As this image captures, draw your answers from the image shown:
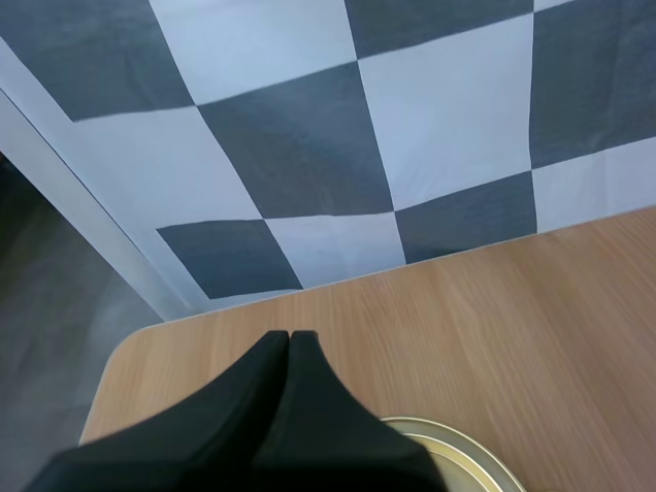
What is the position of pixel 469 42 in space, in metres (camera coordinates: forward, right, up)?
(0.356, 0.128, 0.184)

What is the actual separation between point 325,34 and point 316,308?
288 mm

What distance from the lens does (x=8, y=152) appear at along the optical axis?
0.42 metres

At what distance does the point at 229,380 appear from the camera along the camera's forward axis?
8.6cm

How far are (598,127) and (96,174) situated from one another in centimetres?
54.8

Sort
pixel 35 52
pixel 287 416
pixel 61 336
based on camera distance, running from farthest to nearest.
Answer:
1. pixel 61 336
2. pixel 35 52
3. pixel 287 416

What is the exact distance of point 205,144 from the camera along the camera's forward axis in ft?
1.36

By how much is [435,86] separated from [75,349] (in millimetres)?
1648

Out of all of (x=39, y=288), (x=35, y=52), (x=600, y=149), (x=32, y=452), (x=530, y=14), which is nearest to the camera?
(x=530, y=14)

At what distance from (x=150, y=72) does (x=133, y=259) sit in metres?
0.27

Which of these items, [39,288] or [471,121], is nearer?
[471,121]

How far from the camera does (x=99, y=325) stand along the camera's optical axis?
5.159ft

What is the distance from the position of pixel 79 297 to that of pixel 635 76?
195.2 cm

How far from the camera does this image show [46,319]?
1.68m

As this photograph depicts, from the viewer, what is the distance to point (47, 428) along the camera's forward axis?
1304mm

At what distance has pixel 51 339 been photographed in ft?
5.22

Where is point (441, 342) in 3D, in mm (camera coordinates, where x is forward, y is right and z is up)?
(405, 116, -99)

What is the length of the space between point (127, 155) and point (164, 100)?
88 mm

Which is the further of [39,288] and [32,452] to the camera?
[39,288]

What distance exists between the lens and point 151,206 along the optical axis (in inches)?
19.10

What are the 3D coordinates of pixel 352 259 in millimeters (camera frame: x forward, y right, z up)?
(498, 30, -17)

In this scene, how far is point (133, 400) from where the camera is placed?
0.45m

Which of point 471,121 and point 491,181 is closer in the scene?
point 471,121
